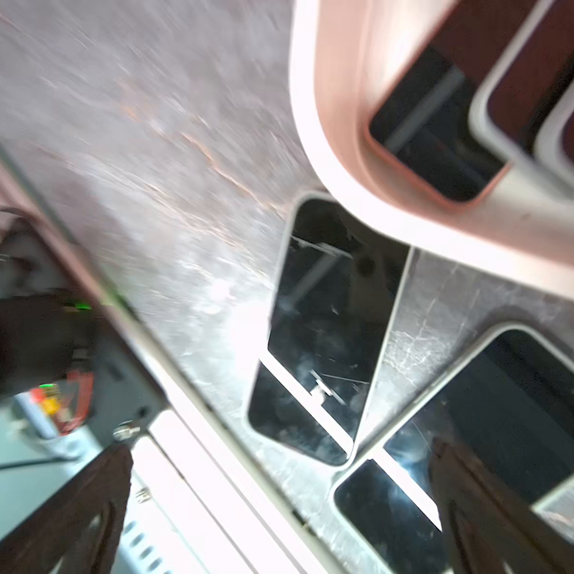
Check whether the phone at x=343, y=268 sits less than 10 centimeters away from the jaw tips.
no
